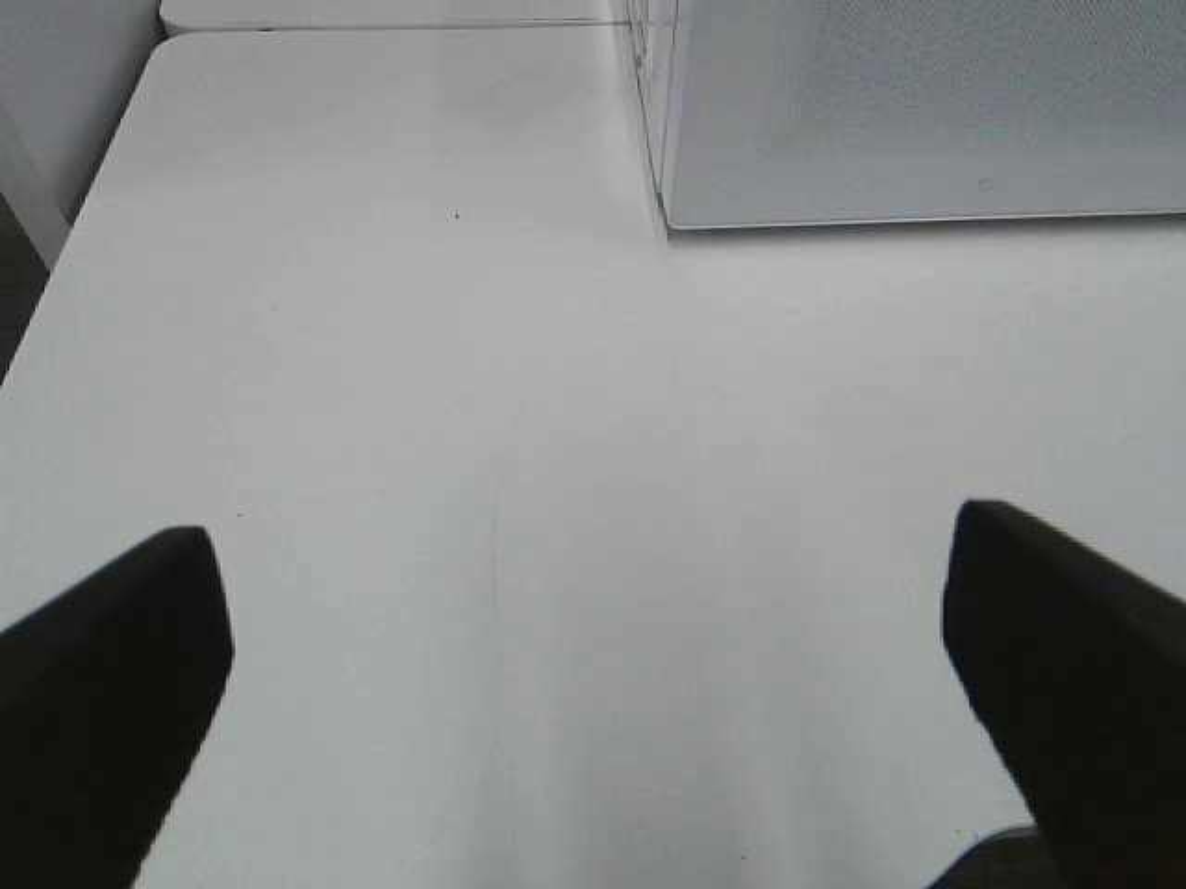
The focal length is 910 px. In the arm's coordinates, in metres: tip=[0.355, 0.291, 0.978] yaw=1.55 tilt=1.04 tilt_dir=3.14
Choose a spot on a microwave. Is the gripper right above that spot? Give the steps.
Microwave: at (797, 112)
Going straight down, the gripper lands: below the image
Offset right in the image ~ 0.105 m
Offset up in the image ~ 0.359 m
Image right, in the arm's axes = (cos(yaw), sin(yaw)) = (cos(1.55), sin(1.55)) = (0.021, 1.000)
Image up, in the arm's axes = (-sin(yaw), cos(yaw)) = (-1.000, 0.021)
Move = offset right * image right + offset up * image up = 0.105 * (0.021, 1.000) + 0.359 * (-1.000, 0.021) = (-0.357, 0.113) m
New position = tip + move = (0.355, 0.291) + (-0.357, 0.113) = (-0.002, 0.404) m
Distance to move = sqrt((-0.357)**2 + 0.113**2) = 0.374 m
Lined up (within 0.02 m)? 0.374 >= 0.02, so no
